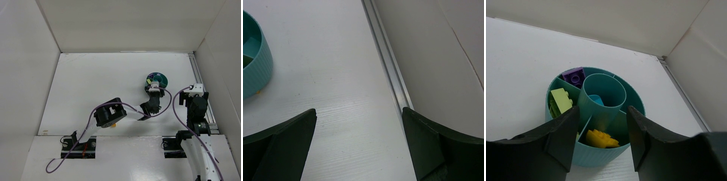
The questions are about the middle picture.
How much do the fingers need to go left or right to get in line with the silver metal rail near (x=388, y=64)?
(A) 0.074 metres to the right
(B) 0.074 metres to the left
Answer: A
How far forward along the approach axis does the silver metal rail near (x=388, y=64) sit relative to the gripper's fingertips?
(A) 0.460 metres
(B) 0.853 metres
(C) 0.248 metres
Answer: C
